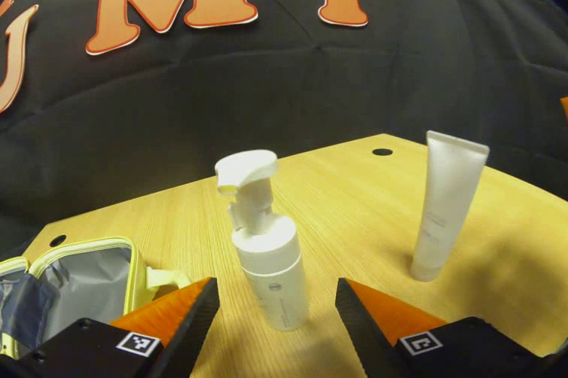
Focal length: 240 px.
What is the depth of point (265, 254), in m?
0.130
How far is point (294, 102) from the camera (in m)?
0.578
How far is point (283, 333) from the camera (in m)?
0.208
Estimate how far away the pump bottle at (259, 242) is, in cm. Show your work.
Real size ≈ 3.6 cm
Endpoints: (236, 249), (296, 232)
Size in the image = √((296 - 236)² + (249 - 232)²) = 62 px
Distance = focal length × real size / size in the image = 240 × 3.6 / 62 = 13.9 cm
